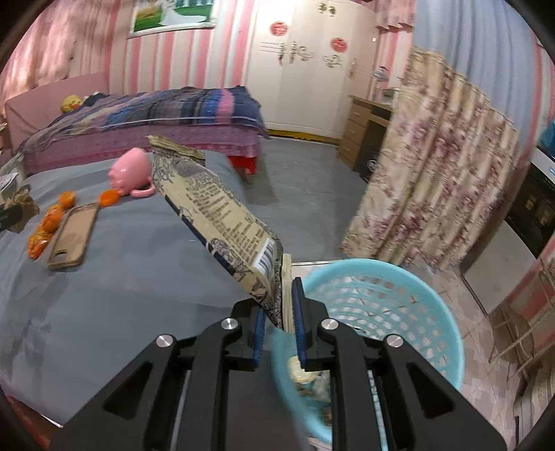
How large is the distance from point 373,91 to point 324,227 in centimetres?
207.1

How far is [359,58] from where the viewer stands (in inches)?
76.15

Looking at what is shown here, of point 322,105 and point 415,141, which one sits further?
point 322,105

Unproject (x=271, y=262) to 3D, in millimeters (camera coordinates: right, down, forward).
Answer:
(-3, 17, 105)

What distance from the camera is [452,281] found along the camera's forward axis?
3.167ft

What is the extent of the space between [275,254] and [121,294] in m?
0.196

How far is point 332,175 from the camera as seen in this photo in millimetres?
1799

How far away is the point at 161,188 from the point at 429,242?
1113 mm

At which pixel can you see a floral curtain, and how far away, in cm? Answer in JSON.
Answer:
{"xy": [434, 180], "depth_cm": 64.2}

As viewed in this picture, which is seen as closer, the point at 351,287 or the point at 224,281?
the point at 224,281

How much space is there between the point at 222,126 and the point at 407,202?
3.266ft

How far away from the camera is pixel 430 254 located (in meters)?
0.921

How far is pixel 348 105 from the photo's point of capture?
2347mm

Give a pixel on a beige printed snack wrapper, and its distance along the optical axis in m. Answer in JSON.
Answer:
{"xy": [215, 212], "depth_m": 0.092}

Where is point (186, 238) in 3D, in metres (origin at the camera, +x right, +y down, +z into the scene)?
(-0.120, 0.015, 0.264)

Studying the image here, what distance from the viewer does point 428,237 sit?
82.6 cm

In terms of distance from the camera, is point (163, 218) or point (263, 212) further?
point (263, 212)

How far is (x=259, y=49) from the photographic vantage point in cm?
177.3

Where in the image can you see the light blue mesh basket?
(399,298)

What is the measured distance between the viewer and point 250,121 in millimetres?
1077
